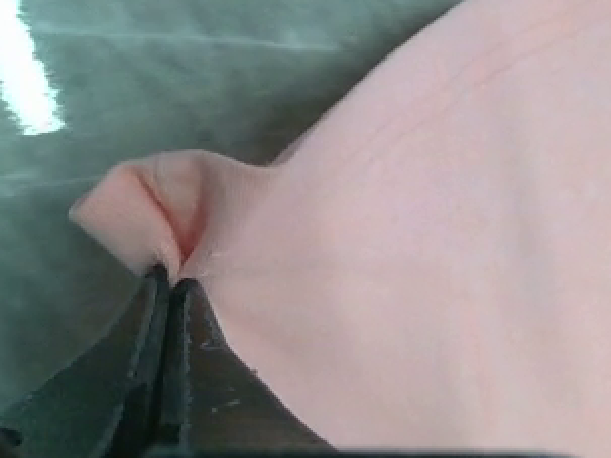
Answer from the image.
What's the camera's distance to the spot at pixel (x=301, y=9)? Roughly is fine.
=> 22 centimetres
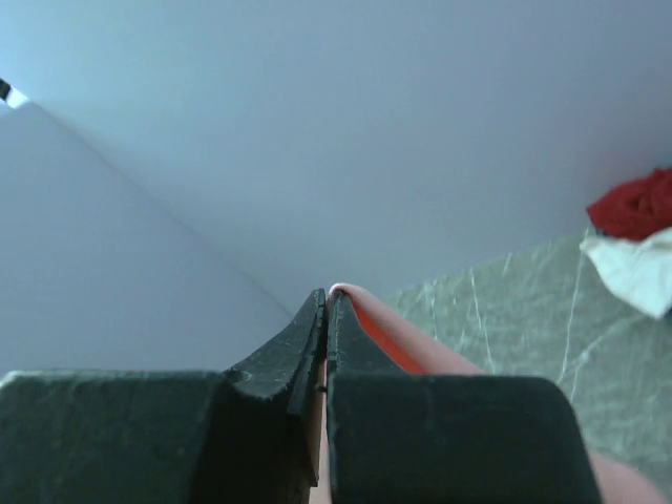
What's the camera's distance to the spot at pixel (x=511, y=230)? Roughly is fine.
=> 82 centimetres
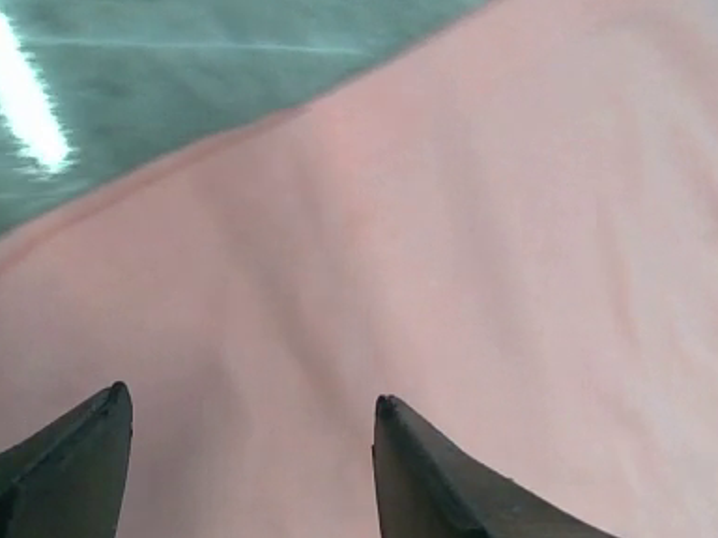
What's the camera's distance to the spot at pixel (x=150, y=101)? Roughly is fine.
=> 19 centimetres
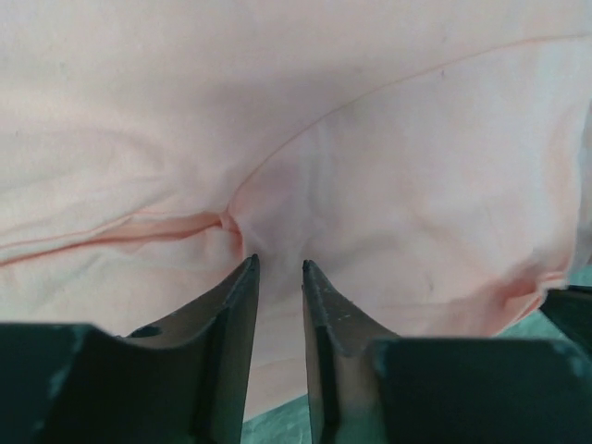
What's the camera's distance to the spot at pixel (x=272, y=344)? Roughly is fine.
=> 18 centimetres
